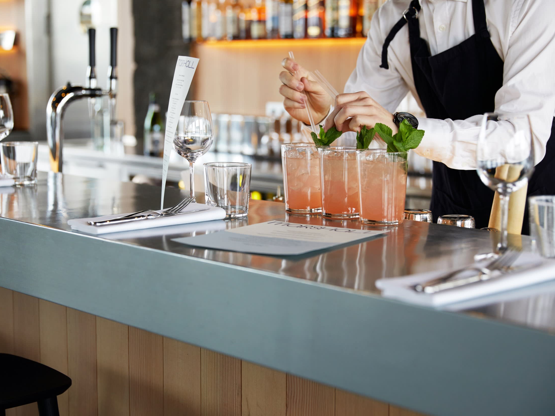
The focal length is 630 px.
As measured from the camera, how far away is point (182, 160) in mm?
3411

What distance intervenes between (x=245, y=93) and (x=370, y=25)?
2.10 metres

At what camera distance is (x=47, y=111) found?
1900 millimetres

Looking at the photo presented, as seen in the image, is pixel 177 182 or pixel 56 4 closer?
pixel 177 182

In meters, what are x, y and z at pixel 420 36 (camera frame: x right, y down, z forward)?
(0.40, -0.48, 1.74)

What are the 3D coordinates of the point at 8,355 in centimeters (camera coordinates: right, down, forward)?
(-56, 31, 130)

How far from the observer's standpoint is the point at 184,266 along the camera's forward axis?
806 mm

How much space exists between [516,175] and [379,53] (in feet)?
3.71

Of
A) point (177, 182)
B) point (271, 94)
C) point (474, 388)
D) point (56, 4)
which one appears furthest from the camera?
point (56, 4)

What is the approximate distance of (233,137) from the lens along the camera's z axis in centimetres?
380

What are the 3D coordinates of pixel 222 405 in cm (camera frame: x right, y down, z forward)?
(-10, 37, 119)

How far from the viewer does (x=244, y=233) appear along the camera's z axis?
95 cm

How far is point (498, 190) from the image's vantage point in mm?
815

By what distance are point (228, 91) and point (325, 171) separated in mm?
3033

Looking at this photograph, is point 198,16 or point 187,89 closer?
point 187,89

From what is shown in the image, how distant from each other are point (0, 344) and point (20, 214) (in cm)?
74

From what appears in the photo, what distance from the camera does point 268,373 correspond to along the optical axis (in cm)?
110

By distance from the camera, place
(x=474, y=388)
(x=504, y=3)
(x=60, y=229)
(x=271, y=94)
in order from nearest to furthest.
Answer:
(x=474, y=388)
(x=60, y=229)
(x=504, y=3)
(x=271, y=94)

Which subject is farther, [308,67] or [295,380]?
[308,67]

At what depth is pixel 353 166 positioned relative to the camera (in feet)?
3.49

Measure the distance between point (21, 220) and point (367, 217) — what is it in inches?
22.6

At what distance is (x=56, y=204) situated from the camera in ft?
3.97

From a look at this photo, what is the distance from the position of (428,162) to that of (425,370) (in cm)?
236
